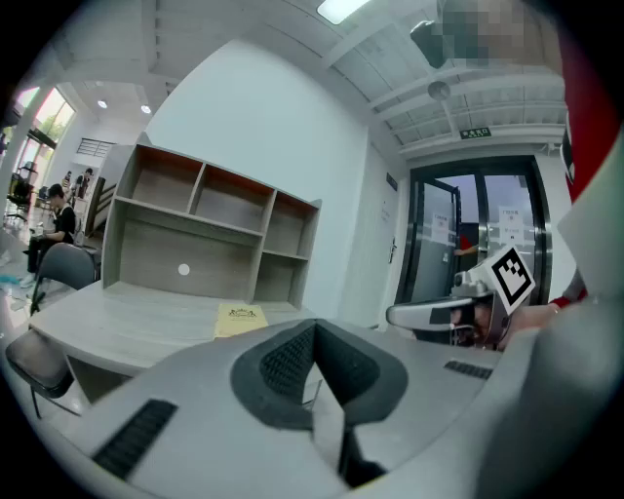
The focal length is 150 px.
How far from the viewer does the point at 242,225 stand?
629 mm

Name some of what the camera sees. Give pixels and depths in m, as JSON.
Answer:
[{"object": "book", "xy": [240, 319], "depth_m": 0.406}]

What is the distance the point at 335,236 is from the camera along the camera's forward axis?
98.1cm

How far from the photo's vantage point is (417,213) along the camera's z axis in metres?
1.761

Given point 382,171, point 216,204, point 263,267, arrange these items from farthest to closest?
point 382,171 > point 263,267 > point 216,204

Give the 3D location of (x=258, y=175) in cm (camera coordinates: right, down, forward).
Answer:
(-25.8, -35.5, 64.7)

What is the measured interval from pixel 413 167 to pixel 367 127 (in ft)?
3.759

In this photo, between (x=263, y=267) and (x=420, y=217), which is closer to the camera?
(x=263, y=267)

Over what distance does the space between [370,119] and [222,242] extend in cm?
172.7

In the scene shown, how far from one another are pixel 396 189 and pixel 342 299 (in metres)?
1.428

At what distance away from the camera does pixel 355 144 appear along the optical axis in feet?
3.379

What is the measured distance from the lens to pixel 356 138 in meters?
1.031

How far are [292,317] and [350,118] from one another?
151.2 centimetres

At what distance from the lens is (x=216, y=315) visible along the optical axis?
0.457 metres

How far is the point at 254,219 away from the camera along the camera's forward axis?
2.156 ft

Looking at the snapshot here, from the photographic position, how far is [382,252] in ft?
4.666

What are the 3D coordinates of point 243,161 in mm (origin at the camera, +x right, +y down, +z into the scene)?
(-322, -412, 593)

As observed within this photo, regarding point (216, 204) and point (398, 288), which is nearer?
point (216, 204)
